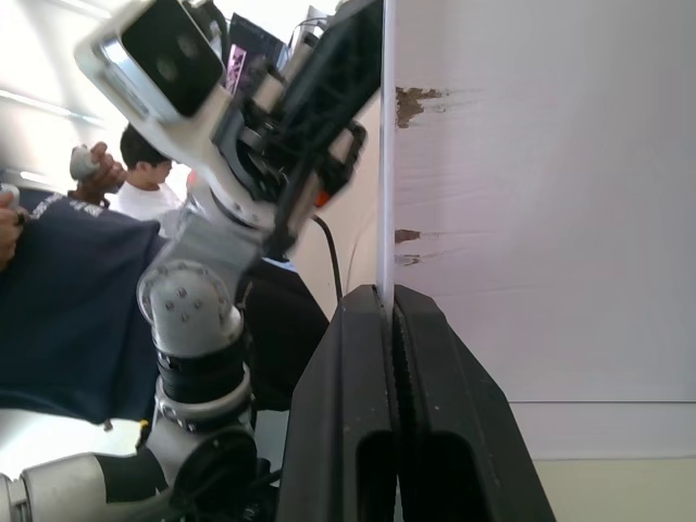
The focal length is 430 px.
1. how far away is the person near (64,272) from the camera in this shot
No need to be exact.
96 centimeters.
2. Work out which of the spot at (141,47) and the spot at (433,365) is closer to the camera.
The closer one is the spot at (433,365).
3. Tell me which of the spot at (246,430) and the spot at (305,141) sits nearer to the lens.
Going with the spot at (305,141).
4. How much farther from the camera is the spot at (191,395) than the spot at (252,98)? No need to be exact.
Depth difference is 12 centimeters.
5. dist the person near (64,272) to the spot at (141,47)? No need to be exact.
Somewhere around 98 centimeters.
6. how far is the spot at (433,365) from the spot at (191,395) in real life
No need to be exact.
Estimated: 25 centimeters.
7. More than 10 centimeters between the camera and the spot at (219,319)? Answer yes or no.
yes
